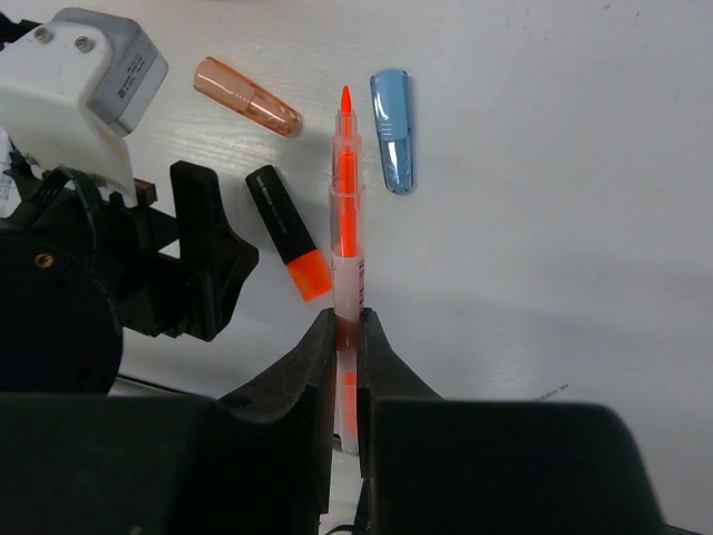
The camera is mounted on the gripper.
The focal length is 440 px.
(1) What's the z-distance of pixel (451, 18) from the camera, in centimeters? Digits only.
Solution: 30.2
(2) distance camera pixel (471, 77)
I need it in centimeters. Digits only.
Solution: 30.4
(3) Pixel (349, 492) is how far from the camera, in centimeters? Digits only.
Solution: 6.3
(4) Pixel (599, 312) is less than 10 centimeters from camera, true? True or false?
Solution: False.
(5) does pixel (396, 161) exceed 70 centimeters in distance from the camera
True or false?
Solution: False.
